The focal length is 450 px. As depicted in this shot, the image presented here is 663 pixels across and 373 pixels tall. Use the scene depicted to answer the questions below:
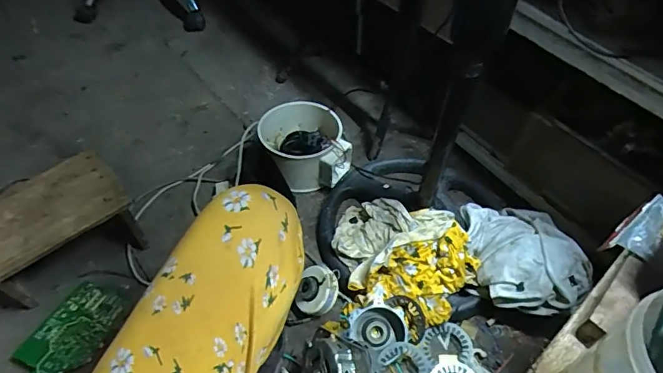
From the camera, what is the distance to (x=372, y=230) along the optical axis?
3.100 ft

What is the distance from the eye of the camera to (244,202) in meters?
0.486

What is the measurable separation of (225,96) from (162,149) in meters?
0.267

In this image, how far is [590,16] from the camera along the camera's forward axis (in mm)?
750

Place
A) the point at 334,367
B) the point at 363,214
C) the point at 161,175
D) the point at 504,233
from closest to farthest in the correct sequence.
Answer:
1. the point at 334,367
2. the point at 504,233
3. the point at 363,214
4. the point at 161,175

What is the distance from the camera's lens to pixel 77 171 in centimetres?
89.3

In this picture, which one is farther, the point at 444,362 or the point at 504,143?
the point at 504,143

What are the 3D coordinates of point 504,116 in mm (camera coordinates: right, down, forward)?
(379, -153, 986)

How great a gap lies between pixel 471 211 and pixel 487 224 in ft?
0.153

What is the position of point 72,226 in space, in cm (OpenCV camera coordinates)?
(-46.6, 7.2, 80.8)

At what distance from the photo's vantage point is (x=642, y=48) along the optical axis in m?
0.731

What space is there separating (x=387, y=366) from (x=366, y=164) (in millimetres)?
485

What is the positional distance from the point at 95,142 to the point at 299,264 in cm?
84.6

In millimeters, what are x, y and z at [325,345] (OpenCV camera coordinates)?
(-10, 258, 728)

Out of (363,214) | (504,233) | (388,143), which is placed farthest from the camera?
(388,143)

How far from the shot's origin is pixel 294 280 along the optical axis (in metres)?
0.519

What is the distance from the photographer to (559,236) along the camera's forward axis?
88.5cm

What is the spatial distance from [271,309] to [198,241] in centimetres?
10.6

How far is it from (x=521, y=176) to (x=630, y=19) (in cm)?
40.2

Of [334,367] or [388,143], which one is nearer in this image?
[334,367]

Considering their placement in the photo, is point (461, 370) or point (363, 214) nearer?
point (461, 370)

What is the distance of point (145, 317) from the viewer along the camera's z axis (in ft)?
1.468

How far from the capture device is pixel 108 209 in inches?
32.49
